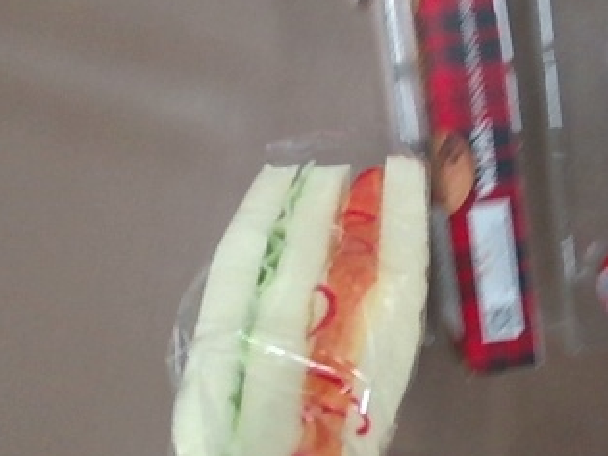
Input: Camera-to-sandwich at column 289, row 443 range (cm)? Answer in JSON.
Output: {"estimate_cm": 13.8}
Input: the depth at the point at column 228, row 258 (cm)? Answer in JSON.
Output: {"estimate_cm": 18.0}
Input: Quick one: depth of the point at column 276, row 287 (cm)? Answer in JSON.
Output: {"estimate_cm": 16.8}
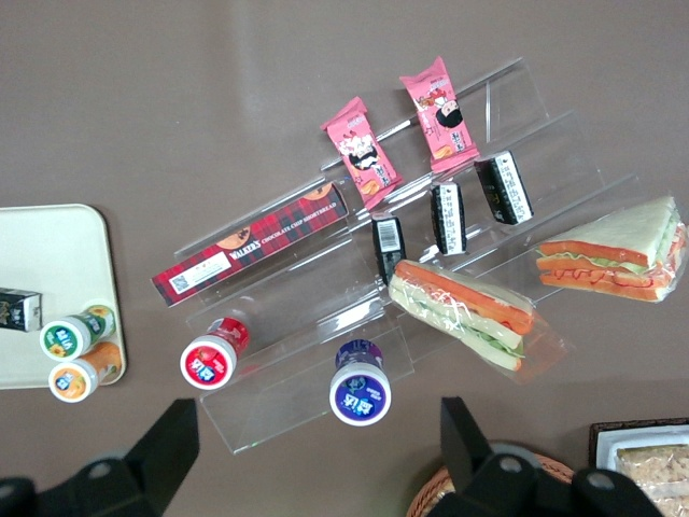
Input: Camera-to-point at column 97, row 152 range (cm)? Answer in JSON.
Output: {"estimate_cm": 56.2}
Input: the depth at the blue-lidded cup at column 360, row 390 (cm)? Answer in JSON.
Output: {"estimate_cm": 36.4}
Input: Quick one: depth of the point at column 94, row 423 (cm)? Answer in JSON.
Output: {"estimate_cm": 63.0}
